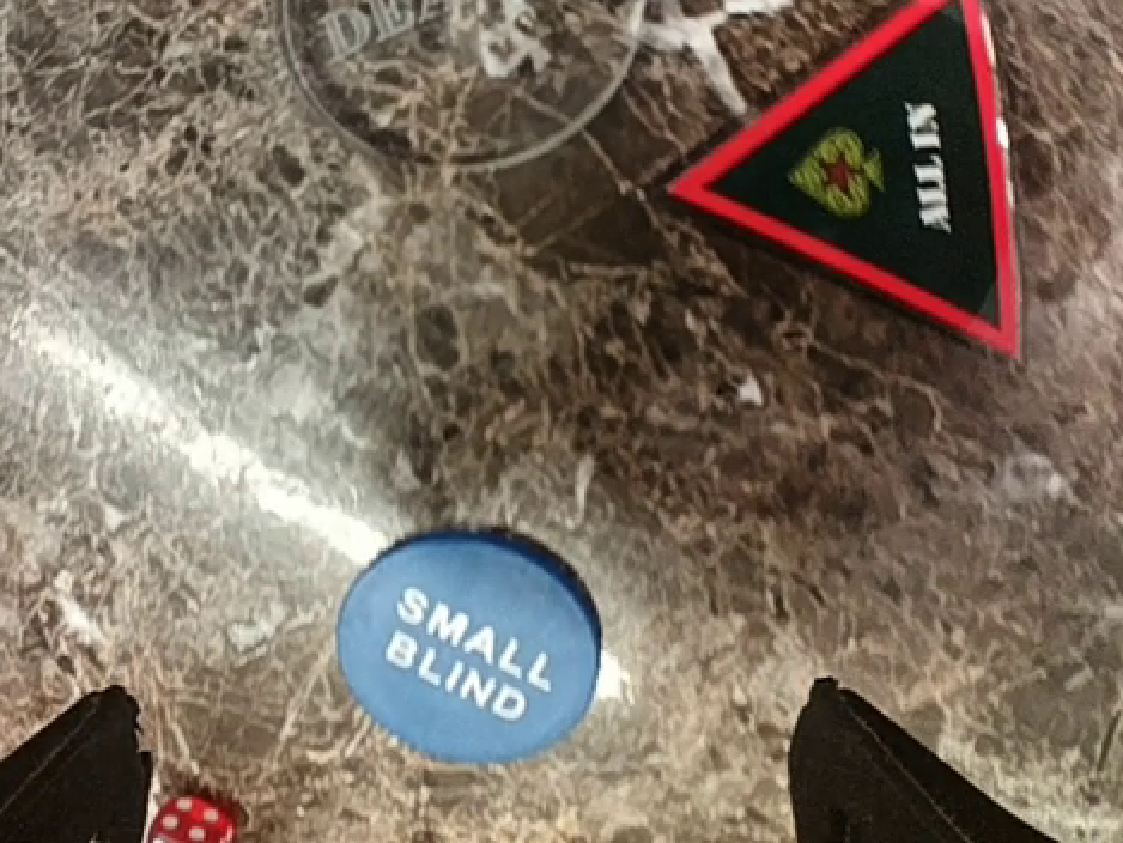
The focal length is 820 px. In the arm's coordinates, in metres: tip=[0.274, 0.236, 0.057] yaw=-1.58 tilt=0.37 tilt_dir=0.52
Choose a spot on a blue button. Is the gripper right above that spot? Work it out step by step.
Blue button: pixel (470, 631)
Going straight down, the gripper lands at: (518, 601)
Error right in the picture ≈ -0.009 m
Error up in the picture ≈ -0.006 m
Picture right, in the arm's axes = (cos(yaw), sin(yaw)) = (cos(-1.58), sin(-1.58)) = (-0.009, -1.000)
Picture up, in the arm's axes = (-sin(yaw), cos(yaw)) = (1.000, -0.009)
Move = error right * picture right + error up * picture up = -0.009 * (-0.009, -1.000) + (-0.006) * (1.000, -0.009) = (-0.006, 0.009) m
New position = tip + move = (0.274, 0.236) + (-0.006, 0.009) = (0.268, 0.245) m
Length of the move = sqrt((-0.006)^2 + 0.009^2) = 0.011 m
Lined up (within 0.02 m)? 0.011 < 0.02, so yes
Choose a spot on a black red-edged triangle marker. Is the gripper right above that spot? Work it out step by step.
Black red-edged triangle marker: pixel (875, 173)
Going straight down, the gripper lands at: (518, 601)
Error right in the picture ≈ 0.053 m
Error up in the picture ≈ 0.072 m
Picture right, in the arm's axes = (cos(yaw), sin(yaw)) = (cos(-1.58), sin(-1.58)) = (-0.009, -1.000)
Picture up, in the arm's axes = (-sin(yaw), cos(yaw)) = (1.000, -0.009)
Move = error right * picture right + error up * picture up = 0.053 * (-0.009, -1.000) + 0.072 * (1.000, -0.009) = (0.072, -0.054) m
New position = tip + move = (0.274, 0.236) + (0.072, -0.054) = (0.346, 0.182) m
Length of the move = sqrt(0.072^2 + (-0.054)^2) = 0.090 m
Lined up (within 0.02 m)? 0.090 >= 0.02, so no
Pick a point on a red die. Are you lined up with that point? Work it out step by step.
Red die: pixel (192, 832)
Going straight down, the gripper lands at: (518, 601)
Error right in the picture ≈ -0.070 m
Error up in the picture ≈ -0.066 m
Picture right, in the arm's axes = (cos(yaw), sin(yaw)) = (cos(-1.58), sin(-1.58)) = (-0.009, -1.000)
Picture up, in the arm's axes = (-sin(yaw), cos(yaw)) = (1.000, -0.009)
Move = error right * picture right + error up * picture up = -0.070 * (-0.009, -1.000) + (-0.066) * (1.000, -0.009) = (-0.065, 0.071) m
New position = tip + move = (0.274, 0.236) + (-0.065, 0.071) = (0.209, 0.307) m
Length of the move = sqrt((-0.065)^2 + 0.071^2) = 0.096 m
Lined up (within 0.02 m)? 0.096 >= 0.02, so no
